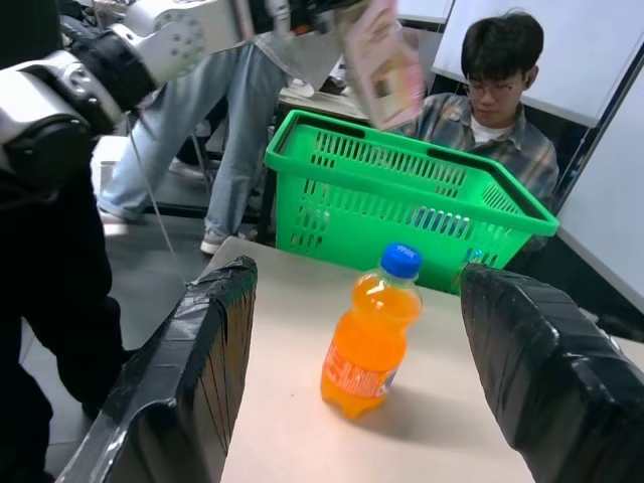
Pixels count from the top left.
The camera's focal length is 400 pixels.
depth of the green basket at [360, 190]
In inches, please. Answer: 20.4
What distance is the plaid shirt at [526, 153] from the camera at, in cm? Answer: 107.4
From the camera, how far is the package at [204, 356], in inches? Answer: 2.5
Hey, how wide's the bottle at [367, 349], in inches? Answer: 2.1
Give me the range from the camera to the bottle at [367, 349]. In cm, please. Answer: 30.0
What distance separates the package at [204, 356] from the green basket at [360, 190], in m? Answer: 0.469
